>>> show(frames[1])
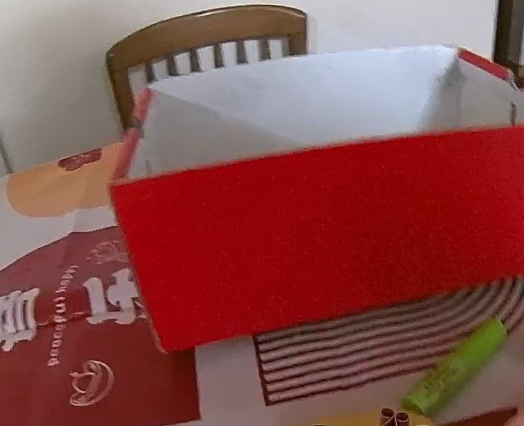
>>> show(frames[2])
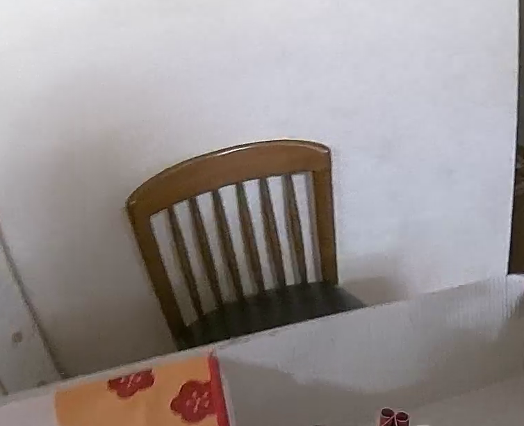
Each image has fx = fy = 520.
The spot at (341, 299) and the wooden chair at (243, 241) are 10.4 inches apart.
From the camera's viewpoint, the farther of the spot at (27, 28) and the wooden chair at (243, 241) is the wooden chair at (243, 241).
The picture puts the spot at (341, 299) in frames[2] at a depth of 46.5 inches.
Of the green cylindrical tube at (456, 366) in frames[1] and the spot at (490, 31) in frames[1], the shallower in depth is the green cylindrical tube at (456, 366) in frames[1].
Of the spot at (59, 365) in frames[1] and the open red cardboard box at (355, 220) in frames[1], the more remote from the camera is the spot at (59, 365) in frames[1].
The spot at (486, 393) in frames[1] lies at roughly 9.9 inches from the camera.
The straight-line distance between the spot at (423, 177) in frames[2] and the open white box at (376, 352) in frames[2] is 36.5 inches.
